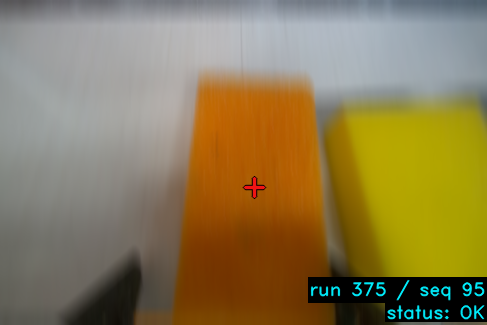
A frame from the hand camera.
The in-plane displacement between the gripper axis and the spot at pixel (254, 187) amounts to 12 mm right and 37 mm up.
